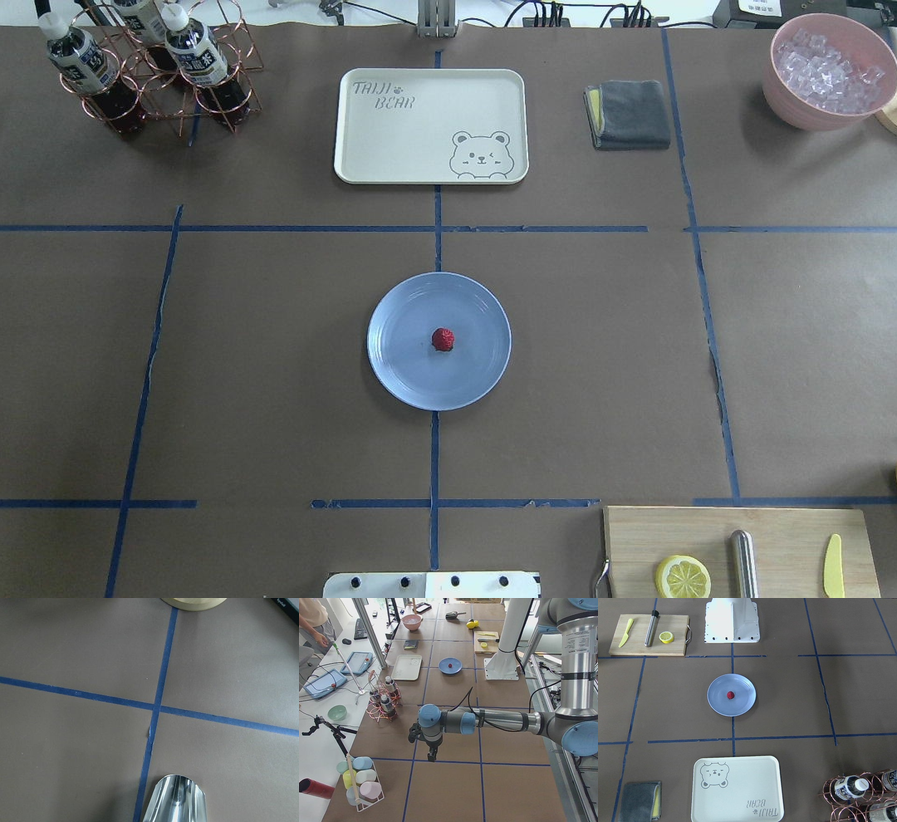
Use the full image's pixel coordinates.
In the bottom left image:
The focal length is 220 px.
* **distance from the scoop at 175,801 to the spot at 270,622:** 305 mm.
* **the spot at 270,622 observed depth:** 334 mm.
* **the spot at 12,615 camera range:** 326 mm.
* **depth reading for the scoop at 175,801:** 300 mm.
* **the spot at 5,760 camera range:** 315 mm.
